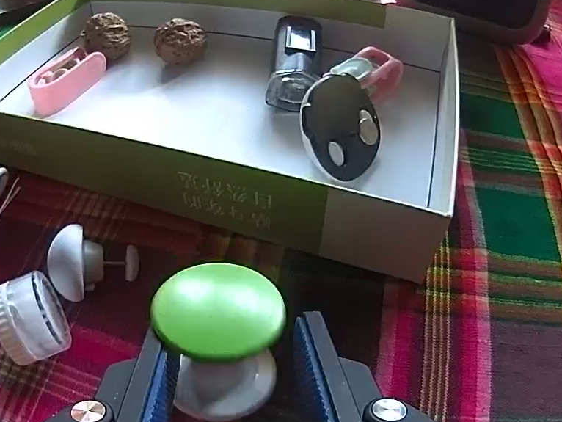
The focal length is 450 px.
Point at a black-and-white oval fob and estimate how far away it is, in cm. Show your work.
Location: (342, 137)
Edges: (317, 82), (363, 173)
Size in pixels = √((363 - 317)² + (173 - 82)²) = 102 px
Actual size ≈ 4.0 cm
Distance = focal length × actual size / size in pixels = 450 × 4.0 / 102 = 17.6 cm
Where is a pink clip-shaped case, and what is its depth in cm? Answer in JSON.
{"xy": [66, 71], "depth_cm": 23.0}
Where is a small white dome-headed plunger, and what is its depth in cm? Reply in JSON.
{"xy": [78, 264], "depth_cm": 13.7}
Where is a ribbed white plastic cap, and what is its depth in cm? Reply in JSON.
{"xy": [28, 318], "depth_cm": 12.2}
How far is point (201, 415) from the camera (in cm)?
10.6
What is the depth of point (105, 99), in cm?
23.1
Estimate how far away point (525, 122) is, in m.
0.202
